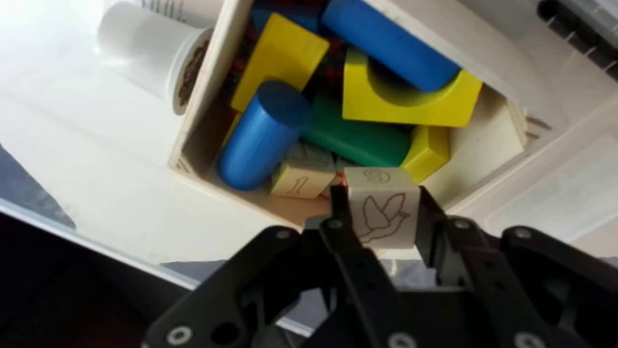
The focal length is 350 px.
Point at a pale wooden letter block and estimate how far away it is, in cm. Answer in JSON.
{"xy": [384, 218], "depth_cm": 15.0}
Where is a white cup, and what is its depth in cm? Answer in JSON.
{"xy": [135, 48], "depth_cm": 16.9}
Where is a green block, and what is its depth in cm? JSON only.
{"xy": [355, 135], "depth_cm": 19.4}
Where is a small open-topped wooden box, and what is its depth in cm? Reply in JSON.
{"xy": [490, 130], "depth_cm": 16.5}
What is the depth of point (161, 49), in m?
0.169
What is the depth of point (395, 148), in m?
0.198
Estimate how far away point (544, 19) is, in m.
0.171
